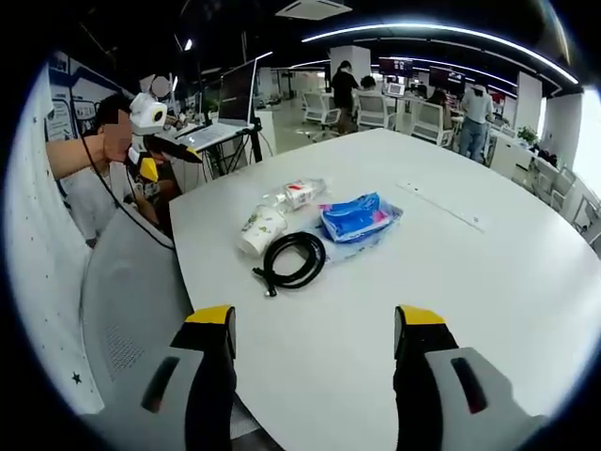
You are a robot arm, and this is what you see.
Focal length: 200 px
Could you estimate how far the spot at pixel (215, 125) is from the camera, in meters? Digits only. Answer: 0.776
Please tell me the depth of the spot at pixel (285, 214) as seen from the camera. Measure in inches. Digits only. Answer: 17.7
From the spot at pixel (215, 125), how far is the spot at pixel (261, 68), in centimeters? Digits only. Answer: 537.0
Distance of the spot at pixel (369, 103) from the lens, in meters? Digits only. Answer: 2.476
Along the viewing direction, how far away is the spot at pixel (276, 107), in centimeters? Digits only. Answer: 506.7
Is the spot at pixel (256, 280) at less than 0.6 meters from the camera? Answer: yep
